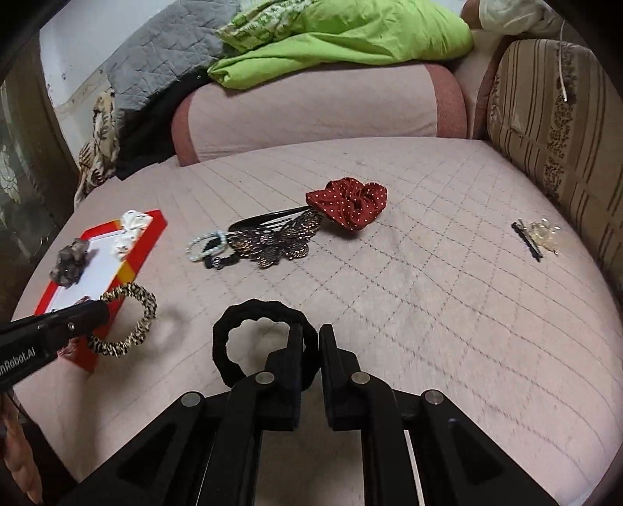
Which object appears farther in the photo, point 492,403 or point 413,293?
point 413,293

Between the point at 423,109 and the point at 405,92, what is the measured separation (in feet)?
0.195

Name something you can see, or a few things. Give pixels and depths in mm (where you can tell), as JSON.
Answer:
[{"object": "black hair tie", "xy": [249, 335]}, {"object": "red dotted scrunchie", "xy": [351, 202], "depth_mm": 234}, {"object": "clear clip", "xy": [535, 237]}, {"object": "butterfly clip", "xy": [273, 241], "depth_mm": 229}]

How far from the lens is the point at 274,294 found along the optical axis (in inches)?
8.68

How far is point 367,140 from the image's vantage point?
1.454 ft

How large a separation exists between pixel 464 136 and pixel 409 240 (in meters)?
0.476

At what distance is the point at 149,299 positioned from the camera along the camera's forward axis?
145 mm

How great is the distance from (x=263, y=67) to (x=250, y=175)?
0.964 ft

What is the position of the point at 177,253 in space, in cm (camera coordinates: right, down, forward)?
(-17.4, -2.0, 28.7)

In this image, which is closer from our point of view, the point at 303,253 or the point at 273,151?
the point at 303,253

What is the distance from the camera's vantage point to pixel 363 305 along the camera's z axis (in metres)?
0.197

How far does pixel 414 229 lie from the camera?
246mm

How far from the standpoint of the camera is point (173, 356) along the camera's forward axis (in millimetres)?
186

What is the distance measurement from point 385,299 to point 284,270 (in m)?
0.102

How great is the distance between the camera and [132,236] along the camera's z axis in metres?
0.268

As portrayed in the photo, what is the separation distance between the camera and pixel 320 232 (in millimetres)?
270

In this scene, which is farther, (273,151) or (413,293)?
(273,151)

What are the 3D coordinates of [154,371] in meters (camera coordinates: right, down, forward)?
(-0.143, 0.095, 0.175)
